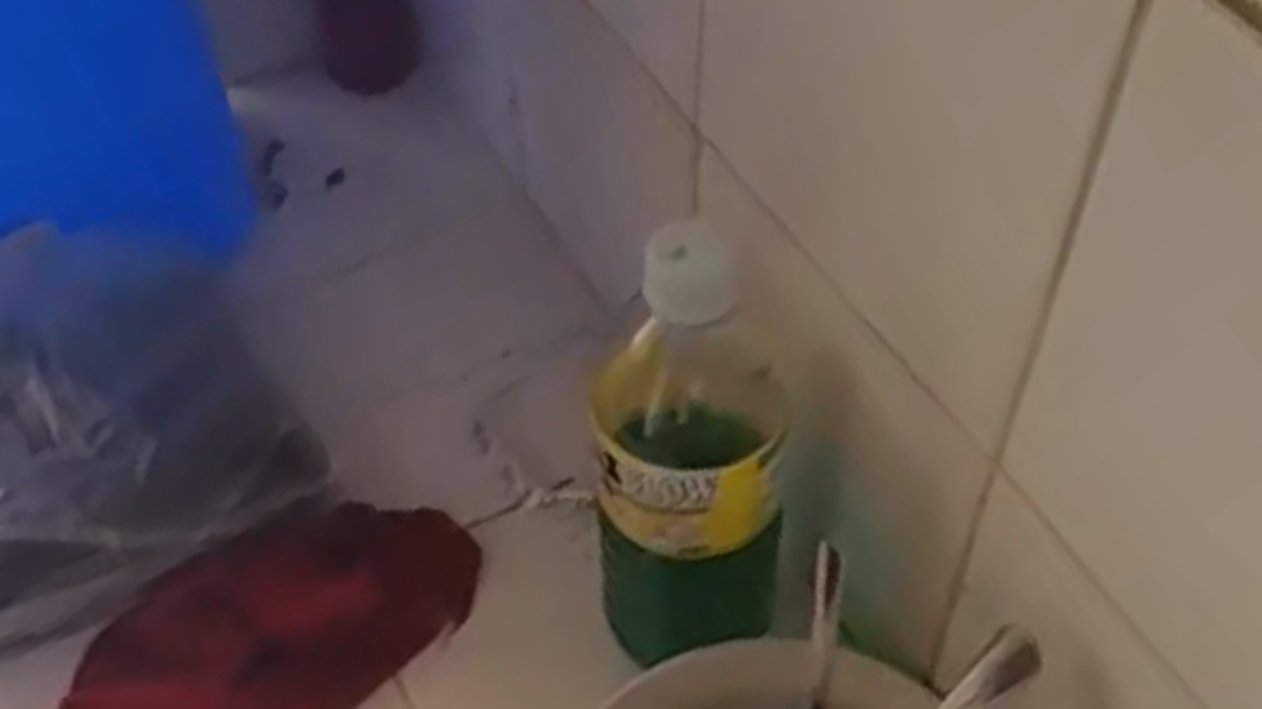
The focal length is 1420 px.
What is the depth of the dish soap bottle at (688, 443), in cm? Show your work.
Edges: (679, 220), (702, 646)
Physical span ≈ 17.2 cm
Span in the image = √((702 − 679)² + (646 − 220)²) = 427 px
Distance from the camera = focal length × physical span / span in the image = 1420 × 17.2 / 427 = 57.2 cm
